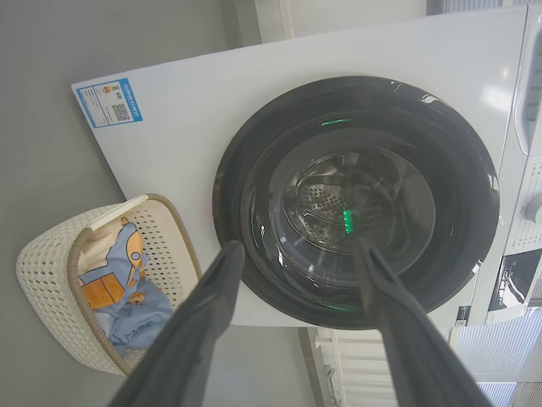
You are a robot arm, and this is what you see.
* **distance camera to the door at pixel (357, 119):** 15.6 inches
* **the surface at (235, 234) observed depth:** 20.8 inches
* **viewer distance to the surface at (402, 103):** 14.1 inches
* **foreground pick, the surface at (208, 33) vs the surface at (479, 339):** The surface at (208, 33)
